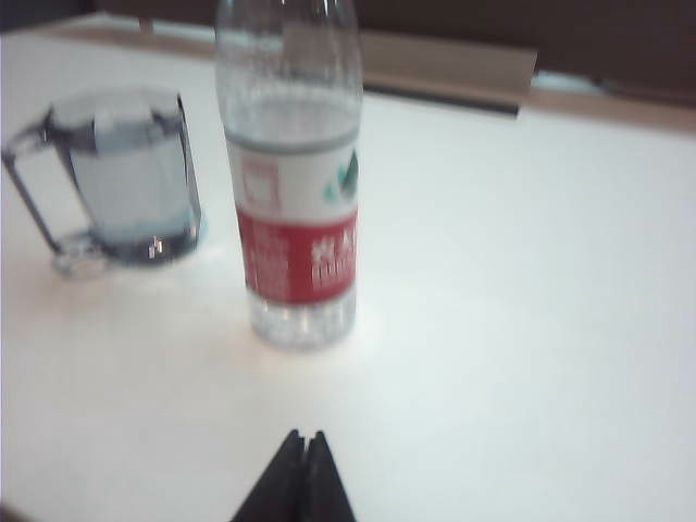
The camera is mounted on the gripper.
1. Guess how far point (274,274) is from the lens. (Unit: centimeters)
23.7 centimeters.
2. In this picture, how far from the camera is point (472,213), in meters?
0.403 meters.
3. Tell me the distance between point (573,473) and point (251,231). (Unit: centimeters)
17.9 centimeters.
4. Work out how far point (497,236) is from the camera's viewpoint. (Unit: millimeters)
375 millimeters.
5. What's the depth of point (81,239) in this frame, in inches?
13.1 inches.
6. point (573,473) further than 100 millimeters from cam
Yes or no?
Yes.
